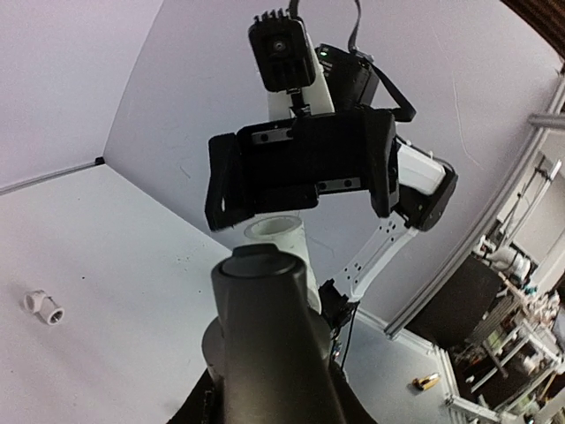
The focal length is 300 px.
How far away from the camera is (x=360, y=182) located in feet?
0.731

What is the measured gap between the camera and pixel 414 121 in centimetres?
63.8

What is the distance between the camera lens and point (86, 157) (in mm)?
799

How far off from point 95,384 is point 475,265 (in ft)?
4.888

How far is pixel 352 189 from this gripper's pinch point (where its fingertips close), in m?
0.159

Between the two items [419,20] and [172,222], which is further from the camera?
[172,222]

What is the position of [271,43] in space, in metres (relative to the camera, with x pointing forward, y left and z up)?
(0.179, 0.002, 0.108)

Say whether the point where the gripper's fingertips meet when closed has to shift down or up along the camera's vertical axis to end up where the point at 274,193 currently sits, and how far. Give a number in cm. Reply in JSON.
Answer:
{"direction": "up", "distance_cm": 6.2}

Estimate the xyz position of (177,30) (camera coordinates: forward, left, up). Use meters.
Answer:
(0.709, 0.270, 0.489)

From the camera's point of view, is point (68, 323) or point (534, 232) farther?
point (534, 232)

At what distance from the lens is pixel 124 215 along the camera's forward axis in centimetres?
69.1

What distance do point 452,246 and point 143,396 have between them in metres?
0.768

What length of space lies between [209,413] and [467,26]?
0.826m

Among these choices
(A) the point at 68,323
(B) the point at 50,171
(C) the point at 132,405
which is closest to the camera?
(C) the point at 132,405

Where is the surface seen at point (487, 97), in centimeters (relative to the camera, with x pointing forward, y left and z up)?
(57.1, -51.7, 26.5)

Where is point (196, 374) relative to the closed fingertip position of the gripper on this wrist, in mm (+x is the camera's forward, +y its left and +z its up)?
(345, 132, -230)

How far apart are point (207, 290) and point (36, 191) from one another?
486 mm

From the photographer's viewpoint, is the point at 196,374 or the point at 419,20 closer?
the point at 196,374

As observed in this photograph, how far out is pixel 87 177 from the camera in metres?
0.728

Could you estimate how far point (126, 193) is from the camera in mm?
769

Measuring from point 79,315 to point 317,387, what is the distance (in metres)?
0.505

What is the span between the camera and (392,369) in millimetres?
670

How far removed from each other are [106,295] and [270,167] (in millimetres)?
432

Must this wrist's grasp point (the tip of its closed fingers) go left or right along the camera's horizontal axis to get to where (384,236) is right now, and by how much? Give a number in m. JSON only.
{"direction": "right", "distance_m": 0.207}

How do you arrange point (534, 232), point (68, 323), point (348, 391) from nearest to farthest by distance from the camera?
point (348, 391) → point (68, 323) → point (534, 232)

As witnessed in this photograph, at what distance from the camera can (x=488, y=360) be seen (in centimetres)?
136.8

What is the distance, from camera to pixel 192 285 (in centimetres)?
62.2
